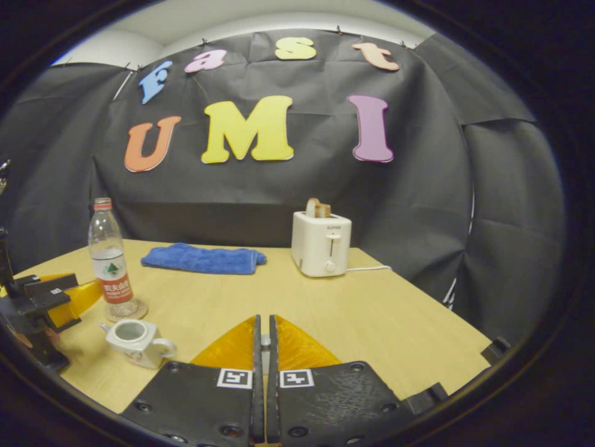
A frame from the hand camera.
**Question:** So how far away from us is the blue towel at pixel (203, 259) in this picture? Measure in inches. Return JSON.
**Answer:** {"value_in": 22.1}

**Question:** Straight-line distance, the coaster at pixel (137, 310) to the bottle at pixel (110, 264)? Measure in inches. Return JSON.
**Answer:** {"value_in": 5.0}

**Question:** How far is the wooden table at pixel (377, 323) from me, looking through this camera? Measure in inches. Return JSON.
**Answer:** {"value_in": 11.8}

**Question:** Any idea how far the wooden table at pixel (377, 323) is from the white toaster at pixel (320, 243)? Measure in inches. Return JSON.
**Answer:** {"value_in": 10.1}

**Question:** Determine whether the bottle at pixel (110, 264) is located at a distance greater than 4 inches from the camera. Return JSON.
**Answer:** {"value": true}

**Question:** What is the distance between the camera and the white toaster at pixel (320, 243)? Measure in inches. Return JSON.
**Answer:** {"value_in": 19.6}

